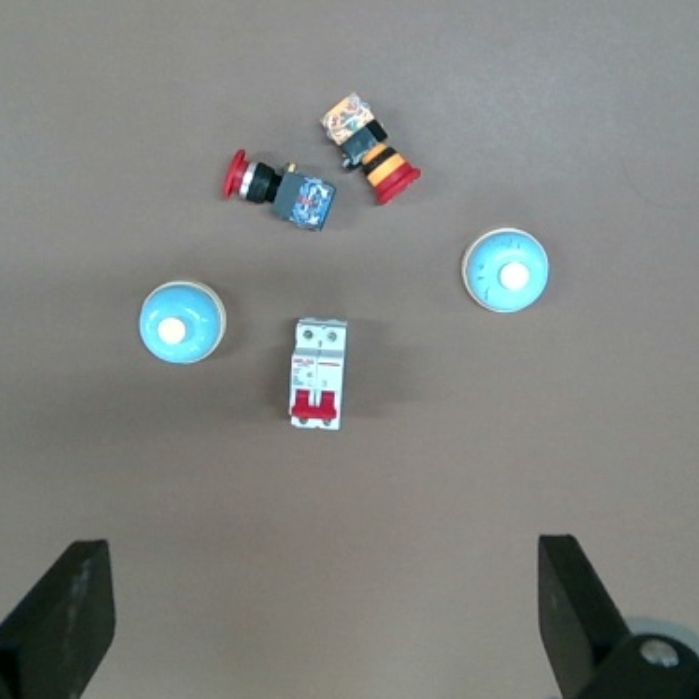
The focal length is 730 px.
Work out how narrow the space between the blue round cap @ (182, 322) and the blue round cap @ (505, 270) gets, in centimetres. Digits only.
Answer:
17.8
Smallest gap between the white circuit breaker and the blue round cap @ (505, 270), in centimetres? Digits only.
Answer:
9.1
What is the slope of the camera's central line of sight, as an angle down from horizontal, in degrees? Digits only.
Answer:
76
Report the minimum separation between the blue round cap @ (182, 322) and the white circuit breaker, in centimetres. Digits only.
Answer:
5.6
